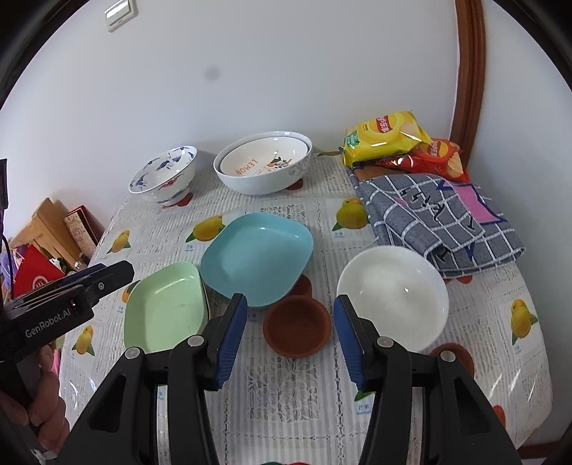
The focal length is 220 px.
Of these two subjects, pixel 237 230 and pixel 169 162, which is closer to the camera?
pixel 237 230

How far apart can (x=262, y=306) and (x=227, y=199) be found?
0.262 m

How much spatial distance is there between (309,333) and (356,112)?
0.483 meters

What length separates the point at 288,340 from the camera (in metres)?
0.219

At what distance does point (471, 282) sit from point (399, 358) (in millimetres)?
288

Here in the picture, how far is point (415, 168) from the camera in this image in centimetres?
37.4

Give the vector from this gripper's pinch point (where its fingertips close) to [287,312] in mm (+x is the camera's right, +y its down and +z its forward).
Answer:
(-4, 41, 110)

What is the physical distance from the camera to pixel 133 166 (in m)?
0.499

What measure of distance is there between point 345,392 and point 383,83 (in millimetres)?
585

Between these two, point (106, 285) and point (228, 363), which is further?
point (106, 285)

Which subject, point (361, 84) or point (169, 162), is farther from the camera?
point (169, 162)

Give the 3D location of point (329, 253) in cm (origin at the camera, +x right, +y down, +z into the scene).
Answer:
(5.5, 1.3, 31.0)

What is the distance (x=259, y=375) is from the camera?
0.706 feet

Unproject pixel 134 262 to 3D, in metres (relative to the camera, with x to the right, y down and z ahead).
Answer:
(-0.303, 0.035, 0.349)

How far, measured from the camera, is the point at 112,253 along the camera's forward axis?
1.230ft

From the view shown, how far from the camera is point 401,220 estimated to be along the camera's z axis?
0.253m

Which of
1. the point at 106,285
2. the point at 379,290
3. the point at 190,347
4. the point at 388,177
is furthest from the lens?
the point at 388,177

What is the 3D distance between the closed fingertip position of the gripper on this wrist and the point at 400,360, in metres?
0.077

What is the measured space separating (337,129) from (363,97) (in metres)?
0.105

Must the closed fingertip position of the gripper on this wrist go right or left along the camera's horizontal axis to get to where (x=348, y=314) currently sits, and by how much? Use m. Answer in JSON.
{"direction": "right", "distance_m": 0.024}

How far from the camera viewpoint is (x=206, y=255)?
0.302 meters

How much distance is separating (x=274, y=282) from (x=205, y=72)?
46.8 centimetres

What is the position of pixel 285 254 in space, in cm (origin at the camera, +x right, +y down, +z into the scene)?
(-0.7, 1.5, 31.1)

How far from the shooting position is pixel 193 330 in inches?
9.68

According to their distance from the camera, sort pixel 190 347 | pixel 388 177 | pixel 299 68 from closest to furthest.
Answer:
pixel 190 347
pixel 388 177
pixel 299 68

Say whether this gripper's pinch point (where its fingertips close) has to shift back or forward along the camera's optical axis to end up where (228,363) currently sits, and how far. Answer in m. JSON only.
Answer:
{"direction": "back", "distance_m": 0.054}

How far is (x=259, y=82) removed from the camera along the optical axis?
38.7 cm
